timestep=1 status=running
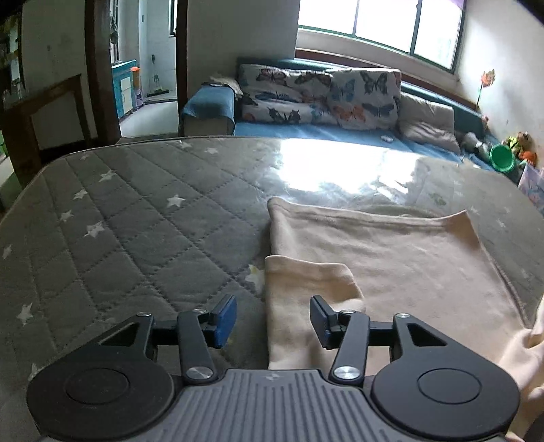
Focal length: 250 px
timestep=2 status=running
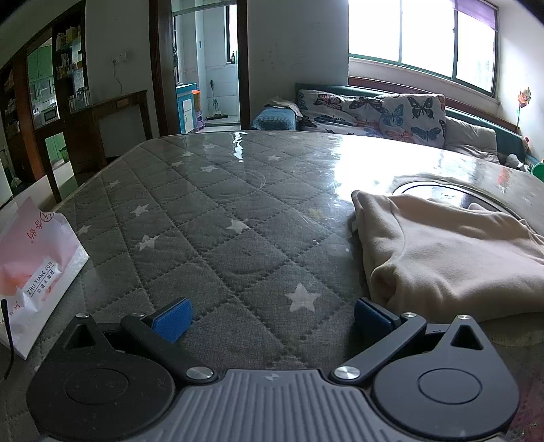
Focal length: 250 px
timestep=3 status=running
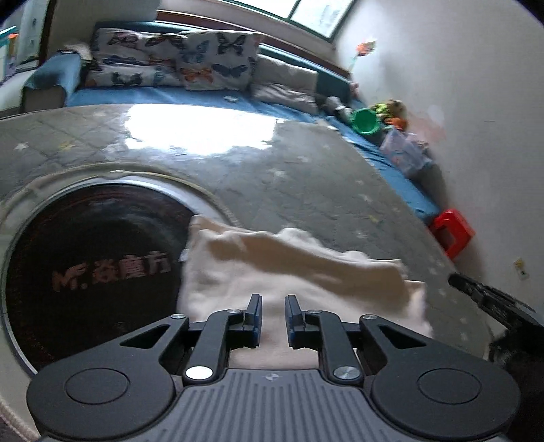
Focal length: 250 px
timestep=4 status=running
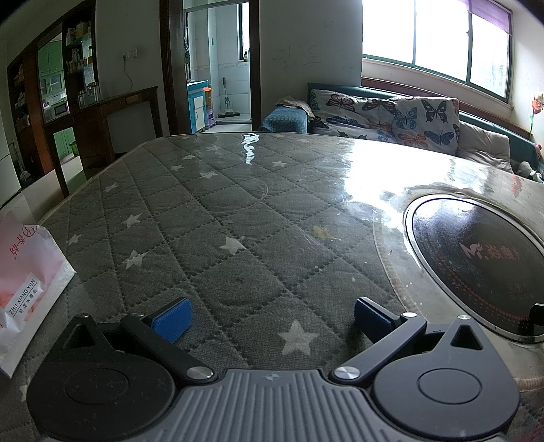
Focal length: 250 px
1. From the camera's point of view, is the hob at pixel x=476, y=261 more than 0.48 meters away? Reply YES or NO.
NO
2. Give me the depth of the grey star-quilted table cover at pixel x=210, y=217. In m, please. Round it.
0.25
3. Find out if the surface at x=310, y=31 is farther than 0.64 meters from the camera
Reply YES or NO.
YES
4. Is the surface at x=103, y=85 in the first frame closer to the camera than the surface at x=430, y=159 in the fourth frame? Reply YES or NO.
NO
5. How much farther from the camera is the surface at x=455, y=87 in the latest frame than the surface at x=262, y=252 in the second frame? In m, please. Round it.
1.50
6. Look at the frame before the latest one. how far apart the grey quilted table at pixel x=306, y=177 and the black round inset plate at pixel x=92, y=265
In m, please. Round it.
0.34
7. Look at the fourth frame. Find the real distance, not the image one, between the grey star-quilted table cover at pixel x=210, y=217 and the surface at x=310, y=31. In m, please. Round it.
1.93
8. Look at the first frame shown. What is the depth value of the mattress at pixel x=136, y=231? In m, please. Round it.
0.24
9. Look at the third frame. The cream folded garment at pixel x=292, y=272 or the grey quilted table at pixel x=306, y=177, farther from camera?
grey quilted table
